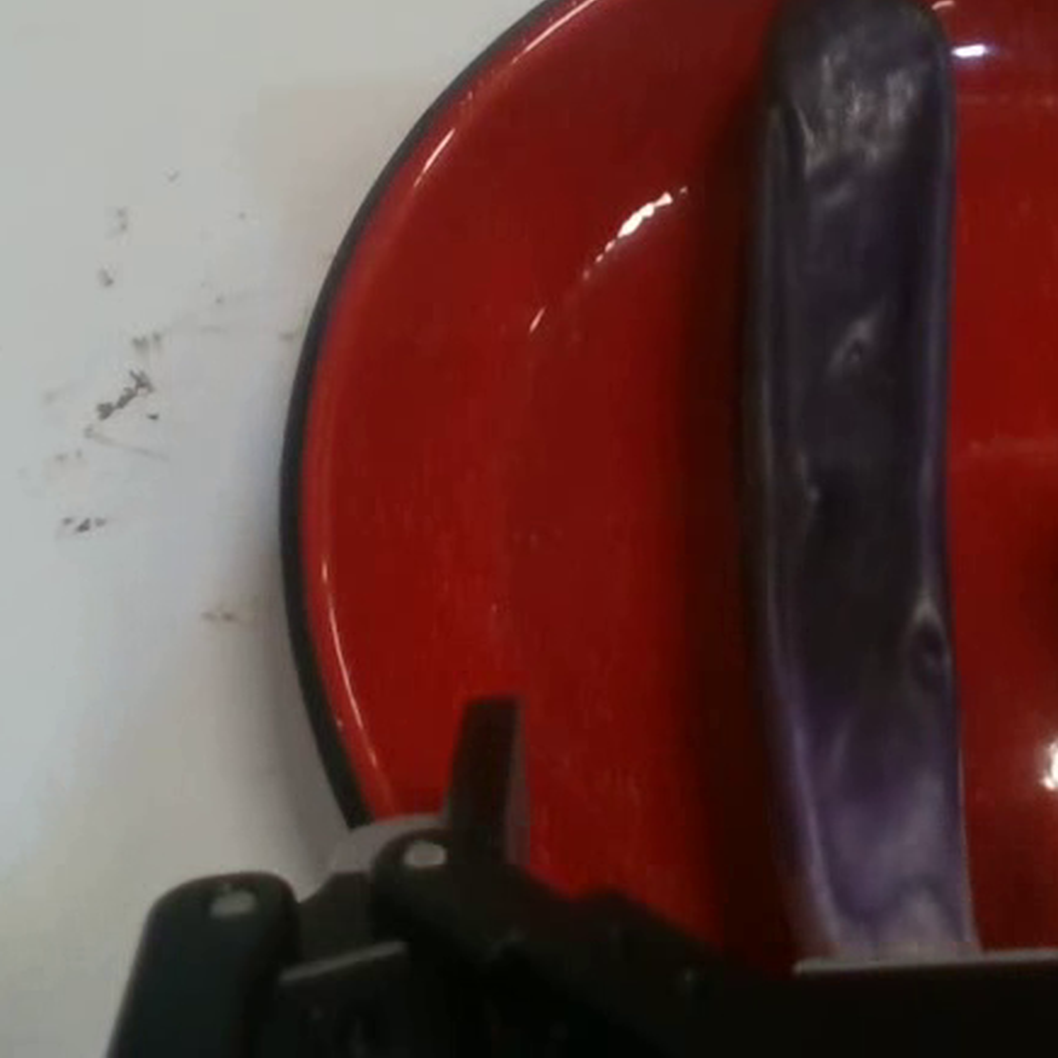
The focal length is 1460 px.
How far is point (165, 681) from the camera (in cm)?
24.8
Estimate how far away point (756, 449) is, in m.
0.231
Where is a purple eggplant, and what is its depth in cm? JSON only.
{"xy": [858, 502], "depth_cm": 22.3}
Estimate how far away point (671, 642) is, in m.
0.242
